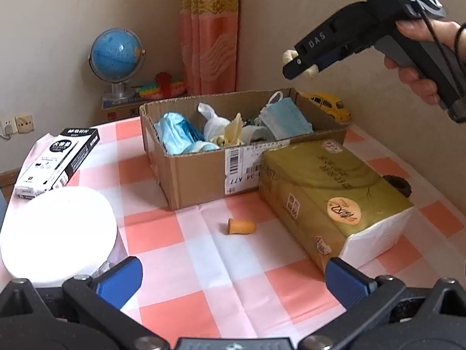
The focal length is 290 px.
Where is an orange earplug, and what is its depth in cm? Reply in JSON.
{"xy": [241, 226], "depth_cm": 27.2}
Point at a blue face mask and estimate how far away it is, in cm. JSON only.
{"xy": [286, 118], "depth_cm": 34.1}
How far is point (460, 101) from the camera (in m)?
0.18
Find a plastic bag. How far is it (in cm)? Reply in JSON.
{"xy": [214, 122], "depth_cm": 35.8}
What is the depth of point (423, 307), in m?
0.07
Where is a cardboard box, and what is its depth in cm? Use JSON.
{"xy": [198, 172], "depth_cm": 27.7}
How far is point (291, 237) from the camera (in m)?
0.28
